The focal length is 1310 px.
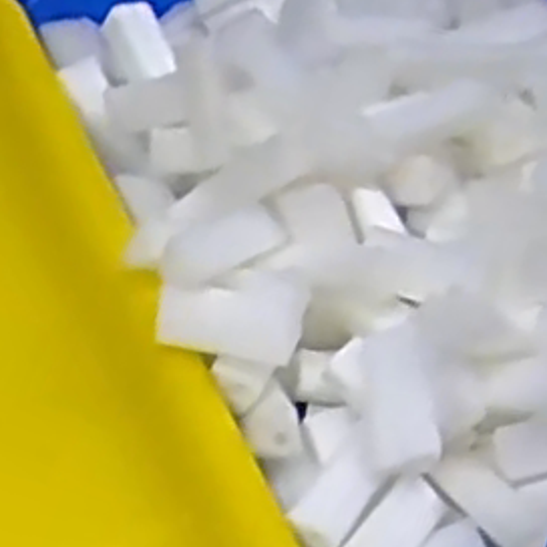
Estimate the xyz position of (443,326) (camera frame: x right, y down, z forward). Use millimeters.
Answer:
(54, 17, 413)

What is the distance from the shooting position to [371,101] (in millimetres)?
492

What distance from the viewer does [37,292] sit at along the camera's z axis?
0.506 metres

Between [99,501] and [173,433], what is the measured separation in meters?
0.050

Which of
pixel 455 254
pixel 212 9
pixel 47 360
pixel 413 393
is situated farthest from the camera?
pixel 212 9

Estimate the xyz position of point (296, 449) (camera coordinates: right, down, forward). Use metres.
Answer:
(0.007, 0.056, 0.416)

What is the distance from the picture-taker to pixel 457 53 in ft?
1.683

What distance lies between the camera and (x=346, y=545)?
389 mm

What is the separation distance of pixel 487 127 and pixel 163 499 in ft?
0.592

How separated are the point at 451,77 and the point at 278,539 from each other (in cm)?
19.4

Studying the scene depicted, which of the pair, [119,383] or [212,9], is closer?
[119,383]

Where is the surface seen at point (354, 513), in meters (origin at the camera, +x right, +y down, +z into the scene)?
(0.025, 0.073, 0.395)

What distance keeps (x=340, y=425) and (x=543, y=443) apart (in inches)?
2.57

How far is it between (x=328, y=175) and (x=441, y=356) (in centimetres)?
8.9

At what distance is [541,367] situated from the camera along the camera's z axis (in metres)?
0.412

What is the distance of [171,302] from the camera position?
0.424 m

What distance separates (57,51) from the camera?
0.563 meters

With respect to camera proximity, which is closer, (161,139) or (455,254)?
(455,254)

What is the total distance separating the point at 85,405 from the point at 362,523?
5.07 inches

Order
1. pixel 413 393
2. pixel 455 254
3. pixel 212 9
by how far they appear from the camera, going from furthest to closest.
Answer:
pixel 212 9, pixel 455 254, pixel 413 393

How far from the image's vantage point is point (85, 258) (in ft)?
1.623

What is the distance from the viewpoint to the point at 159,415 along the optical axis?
447 mm

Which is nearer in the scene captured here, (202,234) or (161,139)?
(202,234)
